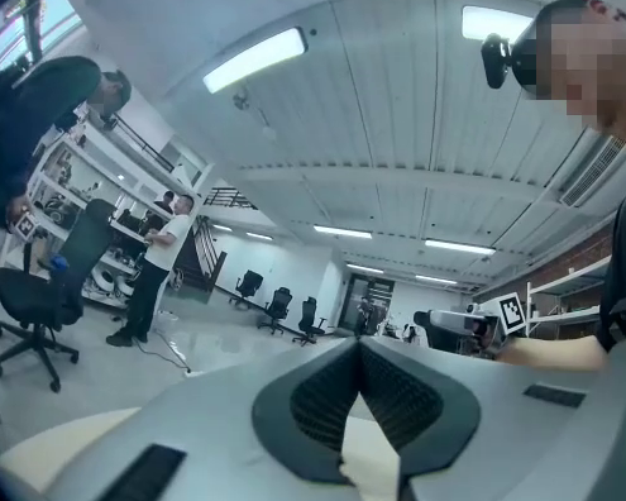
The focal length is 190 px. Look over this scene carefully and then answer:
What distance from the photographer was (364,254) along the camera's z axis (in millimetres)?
5404

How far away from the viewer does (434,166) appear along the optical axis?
1.789 m

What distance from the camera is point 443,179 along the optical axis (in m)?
1.786

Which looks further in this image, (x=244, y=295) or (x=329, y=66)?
(x=244, y=295)

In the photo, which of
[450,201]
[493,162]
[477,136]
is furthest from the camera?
[450,201]

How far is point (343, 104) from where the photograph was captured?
5.146ft

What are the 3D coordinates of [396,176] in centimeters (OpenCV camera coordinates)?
(99.4, -91.0, 206.9)

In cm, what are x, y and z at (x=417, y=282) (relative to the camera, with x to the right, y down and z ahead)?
(302.2, 98.4, 498.4)

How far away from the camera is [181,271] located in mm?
3924

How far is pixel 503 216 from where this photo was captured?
6.309ft

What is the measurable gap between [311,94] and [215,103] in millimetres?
1385

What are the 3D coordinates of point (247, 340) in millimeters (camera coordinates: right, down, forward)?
(-1283, 1703, 3475)

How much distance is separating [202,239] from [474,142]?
24.547ft

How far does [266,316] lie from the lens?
5103 mm

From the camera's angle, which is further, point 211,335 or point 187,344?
point 211,335

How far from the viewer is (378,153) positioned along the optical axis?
1.996m

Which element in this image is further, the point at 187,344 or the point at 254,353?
the point at 254,353

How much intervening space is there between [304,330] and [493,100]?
197.92 inches

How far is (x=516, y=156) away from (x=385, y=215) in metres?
2.254

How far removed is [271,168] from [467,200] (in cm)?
308.3

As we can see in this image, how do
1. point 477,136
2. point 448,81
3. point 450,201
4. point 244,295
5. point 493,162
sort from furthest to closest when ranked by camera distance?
point 244,295 → point 450,201 → point 493,162 → point 477,136 → point 448,81

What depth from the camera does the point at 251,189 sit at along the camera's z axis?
3820mm

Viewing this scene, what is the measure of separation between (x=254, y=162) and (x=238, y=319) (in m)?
3.537
